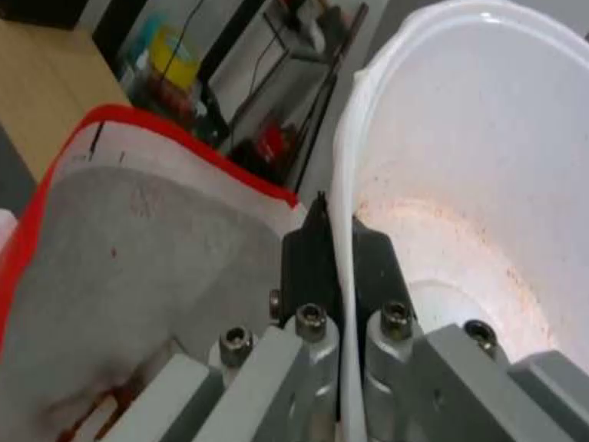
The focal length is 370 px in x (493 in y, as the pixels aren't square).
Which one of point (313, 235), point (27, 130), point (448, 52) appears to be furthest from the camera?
point (27, 130)

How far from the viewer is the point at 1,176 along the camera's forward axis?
0.446 meters

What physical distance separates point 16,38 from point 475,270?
25.83 inches

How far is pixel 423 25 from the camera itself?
0.147 metres

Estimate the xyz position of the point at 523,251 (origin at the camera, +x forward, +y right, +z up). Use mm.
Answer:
(204, 126, -13)

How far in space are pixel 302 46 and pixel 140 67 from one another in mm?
1132

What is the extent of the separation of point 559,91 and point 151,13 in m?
1.013

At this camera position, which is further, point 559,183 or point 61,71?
point 61,71

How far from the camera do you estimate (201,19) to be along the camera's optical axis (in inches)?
46.39

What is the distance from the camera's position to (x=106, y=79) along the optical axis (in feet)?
2.188

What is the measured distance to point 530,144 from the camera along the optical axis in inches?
7.18

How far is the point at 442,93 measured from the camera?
17.1cm

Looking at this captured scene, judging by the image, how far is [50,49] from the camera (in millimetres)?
595

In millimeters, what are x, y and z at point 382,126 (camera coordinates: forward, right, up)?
(170, 40, 33)

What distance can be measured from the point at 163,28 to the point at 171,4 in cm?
13.2

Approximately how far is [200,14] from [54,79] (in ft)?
2.171

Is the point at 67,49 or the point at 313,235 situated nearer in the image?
the point at 313,235

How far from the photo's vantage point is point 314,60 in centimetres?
206.0

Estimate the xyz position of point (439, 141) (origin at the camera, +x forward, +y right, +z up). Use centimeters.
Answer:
(18.7, 7.3, 3.0)

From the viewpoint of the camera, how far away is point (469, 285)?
20.6 centimetres

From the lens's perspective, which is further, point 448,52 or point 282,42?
point 282,42

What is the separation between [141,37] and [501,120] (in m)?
0.952

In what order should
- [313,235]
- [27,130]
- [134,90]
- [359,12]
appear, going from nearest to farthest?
[313,235] < [27,130] < [134,90] < [359,12]
